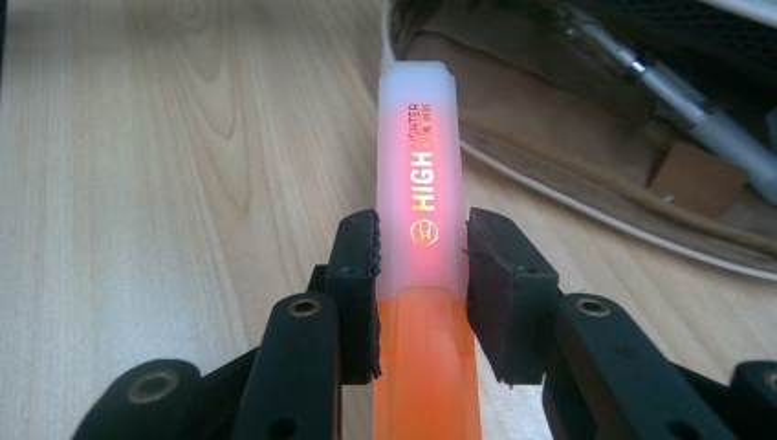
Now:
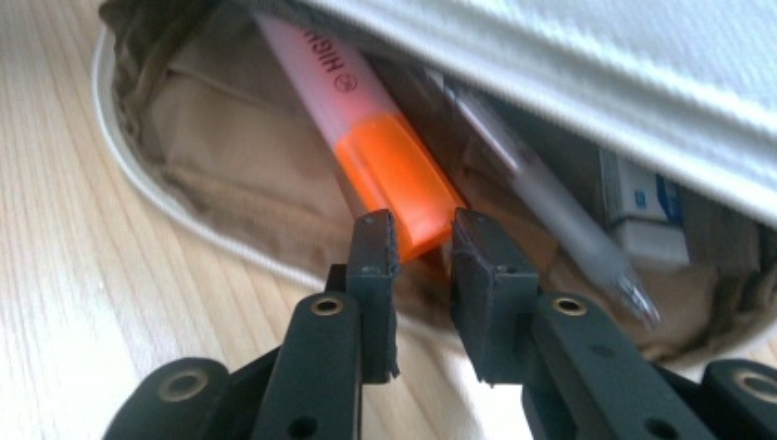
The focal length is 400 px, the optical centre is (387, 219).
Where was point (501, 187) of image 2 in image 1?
[685, 134]
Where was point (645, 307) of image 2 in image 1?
out of view
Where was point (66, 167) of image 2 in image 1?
[338, 105]
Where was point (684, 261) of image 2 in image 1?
out of view
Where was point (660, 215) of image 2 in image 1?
out of view
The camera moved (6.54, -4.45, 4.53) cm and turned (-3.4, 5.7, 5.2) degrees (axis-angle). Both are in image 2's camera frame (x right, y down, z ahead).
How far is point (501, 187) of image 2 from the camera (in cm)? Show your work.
In image 1: (685, 134)
Lens distortion: small
With the camera's turn undone = (685, 134) rotated by (3.4, -5.7, -5.2) degrees = (622, 91)
Shift in x = 622 - 501 = 121 px
Pixels from centre = 622 - 387 = 235 px
Depth = (focal length * move right - pixels from centre * move ahead) / shift = (400 * 6.54 - 235 * 4.53) / 121 = (2616 - 1064.55) / 121 = 1551.45 / 121 = 12.8 cm
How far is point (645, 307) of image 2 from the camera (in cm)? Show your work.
In image 1: out of view, so can't triangulate
Depth: about 11.0 cm
